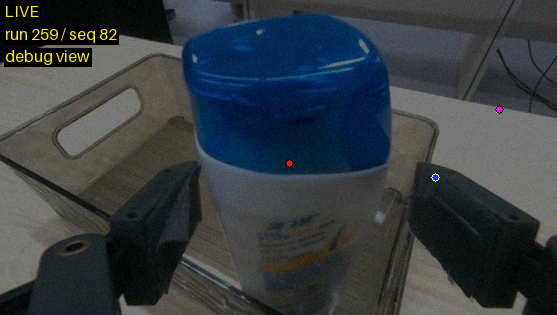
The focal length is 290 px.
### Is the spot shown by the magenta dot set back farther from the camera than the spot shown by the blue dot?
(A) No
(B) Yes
B

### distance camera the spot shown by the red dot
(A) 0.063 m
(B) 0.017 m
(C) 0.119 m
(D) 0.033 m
A

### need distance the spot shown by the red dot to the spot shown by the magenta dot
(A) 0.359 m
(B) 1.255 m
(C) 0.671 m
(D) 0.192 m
A

